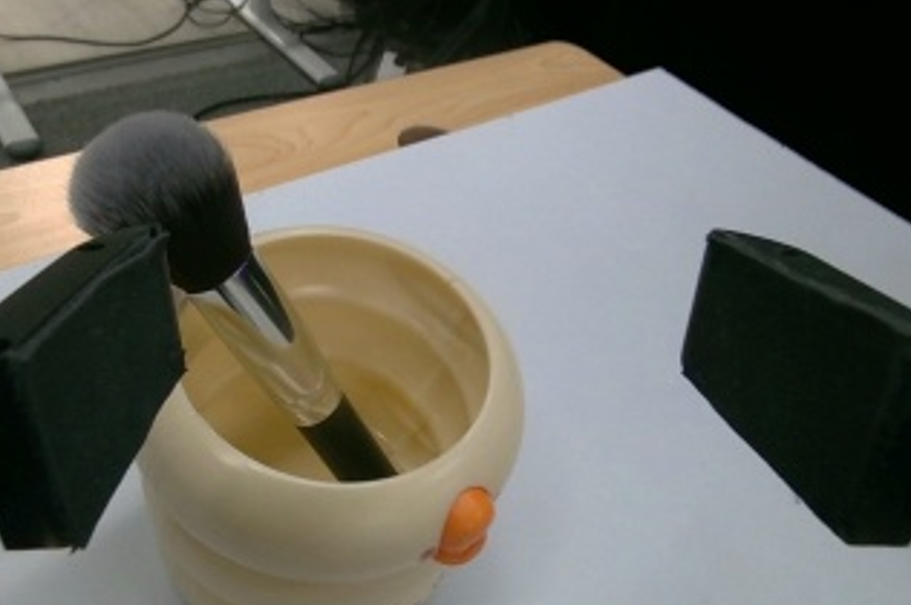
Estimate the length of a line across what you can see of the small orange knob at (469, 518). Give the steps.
True span ≈ 2.0 cm
Endpoints: (450, 564), (483, 488)
Span in pixels = √((483 − 450)² + (564 − 488)²) = 83 px
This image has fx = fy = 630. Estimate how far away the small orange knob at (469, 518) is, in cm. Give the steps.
Distance from the camera = focal length × true span ÷ span in pixels = 630 × 2.0 ÷ 83 = 15.2 cm
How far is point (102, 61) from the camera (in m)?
1.598
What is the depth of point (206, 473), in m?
0.134
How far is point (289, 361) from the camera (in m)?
0.163
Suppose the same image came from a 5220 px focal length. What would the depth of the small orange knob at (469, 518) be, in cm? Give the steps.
Distance from the camera = focal length × true span ÷ span in pixels = 5220 × 2.0 ÷ 83 = 125.8 cm
